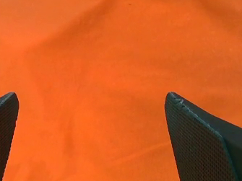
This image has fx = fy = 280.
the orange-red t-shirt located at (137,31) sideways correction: Right 48 millimetres.
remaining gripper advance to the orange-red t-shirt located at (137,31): 145 millimetres.
